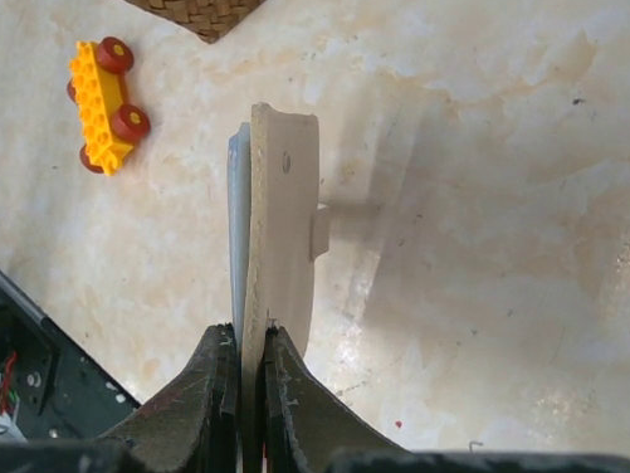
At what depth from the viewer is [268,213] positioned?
0.126 m

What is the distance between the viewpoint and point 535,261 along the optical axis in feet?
0.775

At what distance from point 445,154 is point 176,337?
22.1 cm

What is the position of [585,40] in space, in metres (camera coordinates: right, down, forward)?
(0.108, -0.079, 0.232)

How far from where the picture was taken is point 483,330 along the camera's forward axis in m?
0.246

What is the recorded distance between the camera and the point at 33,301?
0.505 meters

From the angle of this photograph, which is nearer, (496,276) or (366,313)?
(496,276)

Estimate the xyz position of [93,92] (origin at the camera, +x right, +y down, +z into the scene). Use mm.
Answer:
(-170, -111, 407)

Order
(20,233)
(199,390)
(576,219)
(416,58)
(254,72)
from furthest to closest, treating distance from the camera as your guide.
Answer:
(20,233)
(254,72)
(416,58)
(576,219)
(199,390)

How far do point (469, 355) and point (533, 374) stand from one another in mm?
28

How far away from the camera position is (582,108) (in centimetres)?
23.0

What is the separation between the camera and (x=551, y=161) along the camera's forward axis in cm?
23.6

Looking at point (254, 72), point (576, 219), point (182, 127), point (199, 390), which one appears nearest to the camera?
point (199, 390)

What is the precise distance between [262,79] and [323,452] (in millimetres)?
300

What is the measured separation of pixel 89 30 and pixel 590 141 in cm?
42.0

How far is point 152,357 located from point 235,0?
248mm

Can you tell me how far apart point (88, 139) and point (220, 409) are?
36.9 cm

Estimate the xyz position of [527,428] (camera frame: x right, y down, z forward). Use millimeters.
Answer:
(88, 80, 232)

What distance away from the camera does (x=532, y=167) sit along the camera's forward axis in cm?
24.0

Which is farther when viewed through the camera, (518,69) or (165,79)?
(165,79)

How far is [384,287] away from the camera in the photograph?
0.278m

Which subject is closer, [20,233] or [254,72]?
[254,72]

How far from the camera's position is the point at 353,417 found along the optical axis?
0.084 meters
